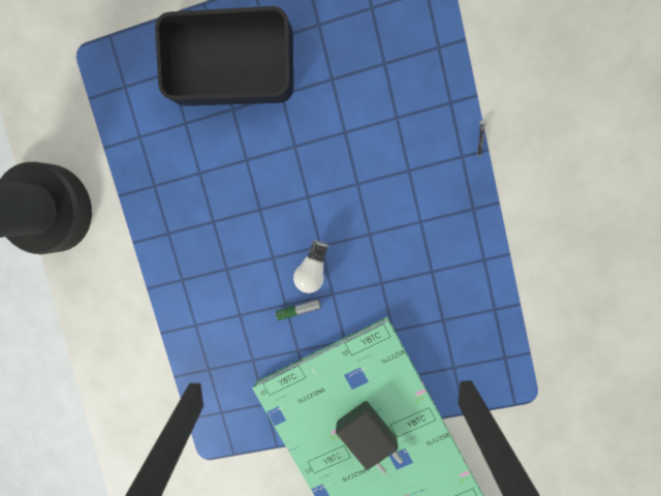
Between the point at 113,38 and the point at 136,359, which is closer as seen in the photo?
the point at 113,38

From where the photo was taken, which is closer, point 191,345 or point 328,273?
point 328,273

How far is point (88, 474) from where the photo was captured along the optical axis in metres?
1.240

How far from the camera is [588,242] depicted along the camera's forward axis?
321 millimetres

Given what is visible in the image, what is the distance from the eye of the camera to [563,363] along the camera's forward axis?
33.6 centimetres

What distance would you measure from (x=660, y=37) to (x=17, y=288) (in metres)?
1.607

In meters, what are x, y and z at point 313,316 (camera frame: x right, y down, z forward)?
(-0.017, 0.068, 0.353)

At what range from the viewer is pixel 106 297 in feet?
1.218

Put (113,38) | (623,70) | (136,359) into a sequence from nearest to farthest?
(623,70) → (113,38) → (136,359)

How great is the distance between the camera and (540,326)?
0.334 meters

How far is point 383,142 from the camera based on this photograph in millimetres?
327

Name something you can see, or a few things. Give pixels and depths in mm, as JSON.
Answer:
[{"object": "tray", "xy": [225, 56], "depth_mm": 328}, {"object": "plug", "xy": [368, 436], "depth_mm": 325}, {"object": "book", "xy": [392, 395], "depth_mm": 339}, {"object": "bulb", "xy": [312, 268], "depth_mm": 322}, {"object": "bolt", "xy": [481, 136], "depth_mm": 314}, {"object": "battery", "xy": [298, 309], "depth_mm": 342}]

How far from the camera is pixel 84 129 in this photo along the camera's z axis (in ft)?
1.155

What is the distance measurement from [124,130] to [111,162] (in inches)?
1.35

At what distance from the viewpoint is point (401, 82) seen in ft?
1.048

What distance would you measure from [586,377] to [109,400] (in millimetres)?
481

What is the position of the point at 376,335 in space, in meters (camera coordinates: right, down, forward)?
(0.043, 0.081, 0.334)

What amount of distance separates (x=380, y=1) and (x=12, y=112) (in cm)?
37.2
